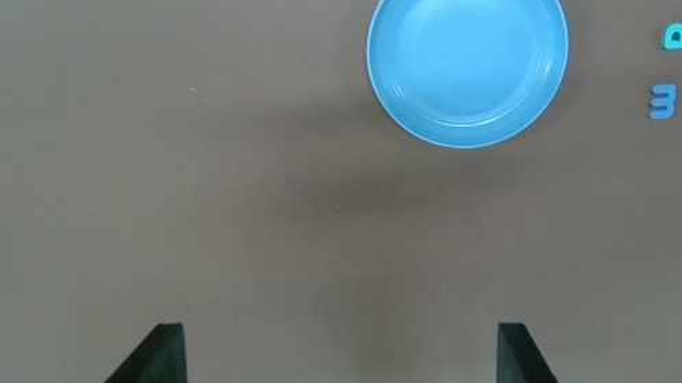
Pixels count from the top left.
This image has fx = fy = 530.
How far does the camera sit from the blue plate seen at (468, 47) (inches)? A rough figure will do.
21 inches

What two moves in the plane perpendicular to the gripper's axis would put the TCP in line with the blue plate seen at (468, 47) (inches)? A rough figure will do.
right: 4 inches, up: 5 inches

